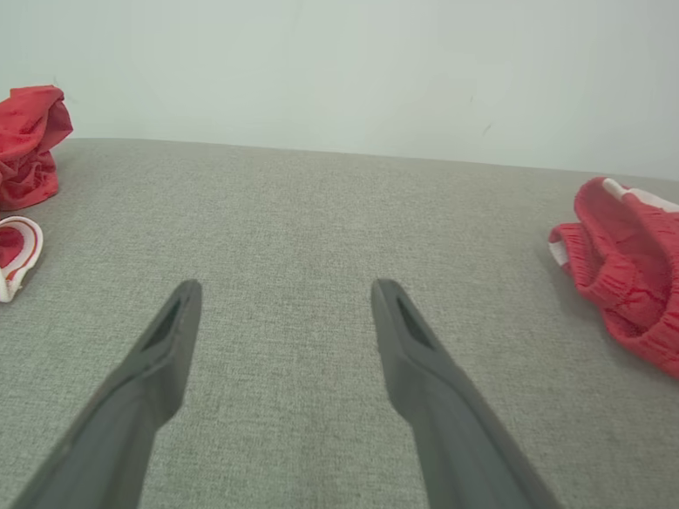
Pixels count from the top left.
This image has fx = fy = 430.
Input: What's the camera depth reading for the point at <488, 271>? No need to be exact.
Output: Looks like 283 mm.
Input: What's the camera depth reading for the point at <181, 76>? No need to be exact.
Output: Looks like 558 mm.
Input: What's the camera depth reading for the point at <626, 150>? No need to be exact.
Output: Looks like 651 mm.
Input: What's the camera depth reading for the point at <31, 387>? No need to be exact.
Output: Looks like 180 mm.
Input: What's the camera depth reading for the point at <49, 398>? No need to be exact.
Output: Looks like 177 mm.
